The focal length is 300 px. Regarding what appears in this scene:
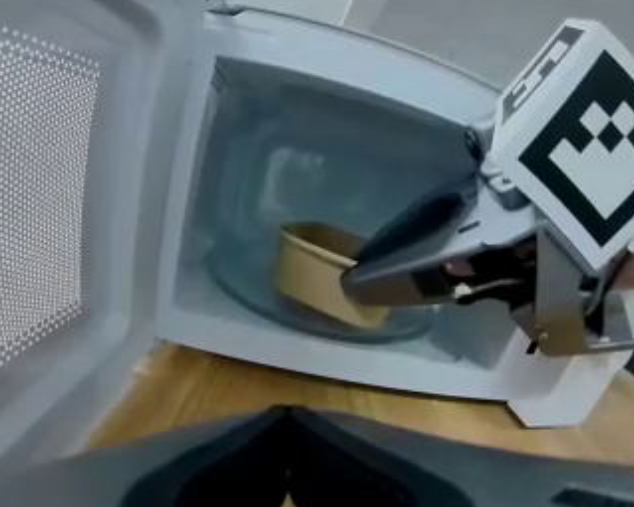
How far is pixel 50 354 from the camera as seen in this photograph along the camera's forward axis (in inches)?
3.69

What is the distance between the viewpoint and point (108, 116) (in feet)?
0.323

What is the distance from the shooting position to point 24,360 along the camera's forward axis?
79mm

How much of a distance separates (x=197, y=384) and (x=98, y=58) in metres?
0.200

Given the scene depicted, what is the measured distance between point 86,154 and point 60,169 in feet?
0.046

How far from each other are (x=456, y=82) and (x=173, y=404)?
0.892 ft

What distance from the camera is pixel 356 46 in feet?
0.510

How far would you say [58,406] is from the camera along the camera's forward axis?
0.315ft

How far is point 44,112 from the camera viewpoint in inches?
2.69

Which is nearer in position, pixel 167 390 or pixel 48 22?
pixel 48 22

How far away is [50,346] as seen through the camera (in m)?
0.094

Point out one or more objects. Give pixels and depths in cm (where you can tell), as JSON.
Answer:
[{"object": "container", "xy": [318, 271], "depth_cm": 20.9}, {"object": "glass turntable", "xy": [243, 291]}]

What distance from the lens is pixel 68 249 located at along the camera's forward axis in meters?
0.098

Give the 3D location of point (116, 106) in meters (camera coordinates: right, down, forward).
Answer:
(-0.081, -0.062, 0.100)

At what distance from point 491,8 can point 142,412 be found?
421.5 centimetres

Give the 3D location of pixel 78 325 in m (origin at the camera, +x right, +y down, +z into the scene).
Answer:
(-0.109, 0.033, 0.111)

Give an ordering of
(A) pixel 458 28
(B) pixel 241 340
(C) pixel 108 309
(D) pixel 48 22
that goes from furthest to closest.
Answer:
(A) pixel 458 28 → (B) pixel 241 340 → (C) pixel 108 309 → (D) pixel 48 22

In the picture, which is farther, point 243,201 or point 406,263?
point 243,201
